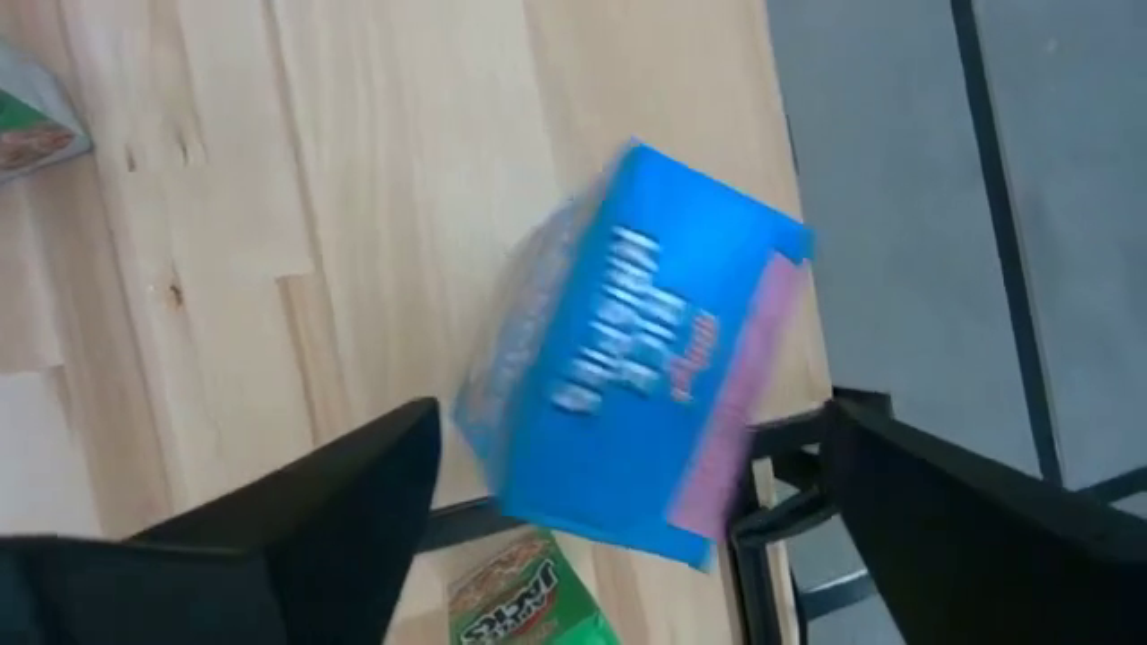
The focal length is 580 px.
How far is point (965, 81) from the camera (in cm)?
145.6
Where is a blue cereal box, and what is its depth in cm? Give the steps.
Position in the image: (617, 387)
Opposite edges: (568, 532), (689, 166)
Size in pixels = sqrt((689 - 568)^2 + (532 - 166)^2) = 385 px
Actual size ≈ 6.8 cm
Depth = focal length * actual size / size in pixels = 580 * 6.8 / 385 = 10.2 cm
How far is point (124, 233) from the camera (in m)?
0.31
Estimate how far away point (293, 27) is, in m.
0.20
